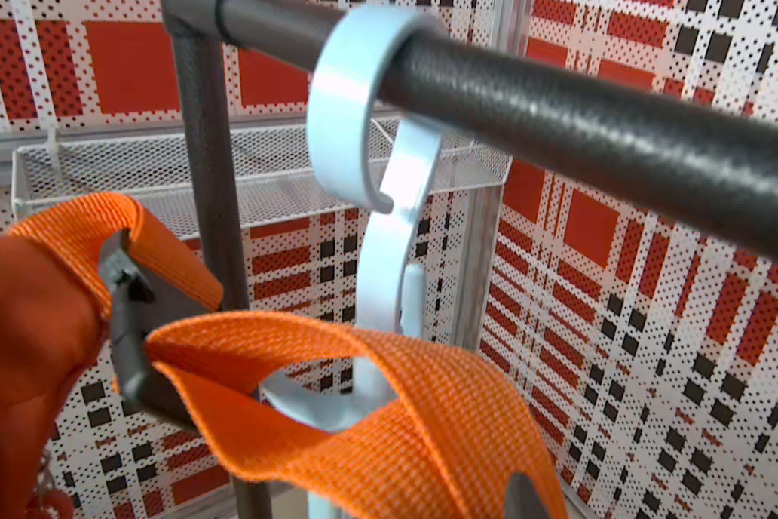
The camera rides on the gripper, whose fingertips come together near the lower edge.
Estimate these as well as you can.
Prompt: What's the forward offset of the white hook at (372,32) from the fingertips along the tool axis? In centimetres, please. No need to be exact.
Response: 5 cm

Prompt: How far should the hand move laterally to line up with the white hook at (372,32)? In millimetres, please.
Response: 15 mm left

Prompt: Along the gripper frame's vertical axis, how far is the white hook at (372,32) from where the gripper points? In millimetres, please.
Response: 74 mm up

